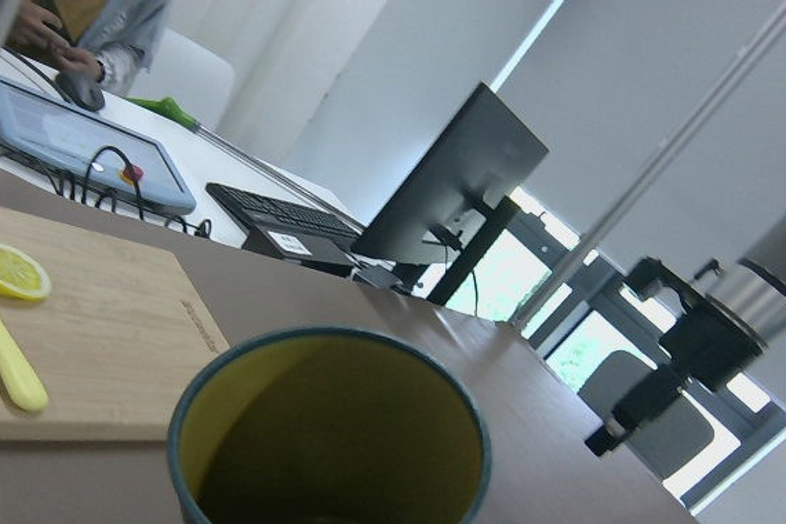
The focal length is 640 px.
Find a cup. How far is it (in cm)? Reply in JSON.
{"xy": [330, 455], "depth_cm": 21.5}
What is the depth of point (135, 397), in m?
0.454
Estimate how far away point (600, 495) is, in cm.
96.7
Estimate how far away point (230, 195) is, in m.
1.229
